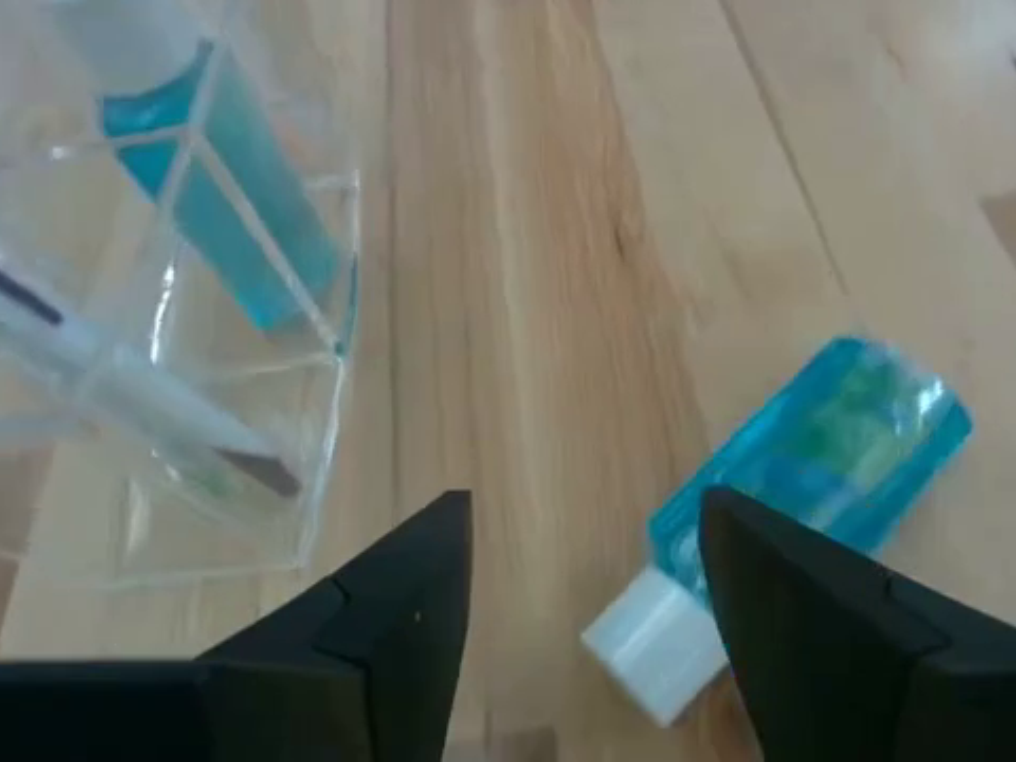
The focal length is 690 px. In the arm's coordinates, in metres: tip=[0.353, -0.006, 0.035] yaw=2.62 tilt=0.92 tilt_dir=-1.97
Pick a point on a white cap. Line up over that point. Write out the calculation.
White cap: at (652, 648)
Where the gripper would land: (614, 587)
Error right in the picture ≈ 0.006 m
Error up in the picture ≈ -0.016 m
Picture right, in the arm's axes = (cos(yaw), sin(yaw)) = (cos(2.62), sin(2.62)) = (-0.867, 0.498)
Picture up, in the arm's axes = (-sin(yaw), cos(yaw)) = (-0.498, -0.867)
Move = error right * picture right + error up * picture up = 0.006 * (-0.867, 0.498) + (-0.016) * (-0.498, -0.867) = (0.003, 0.017) m
Target = tip + move = (0.353, -0.006) + (0.003, 0.017) = (0.356, 0.011) m
Length of the move = sqrt(0.003^2 + 0.017^2) = 0.017 m
Lined up already (within 0.02 m)? 0.017 < 0.02, so yes
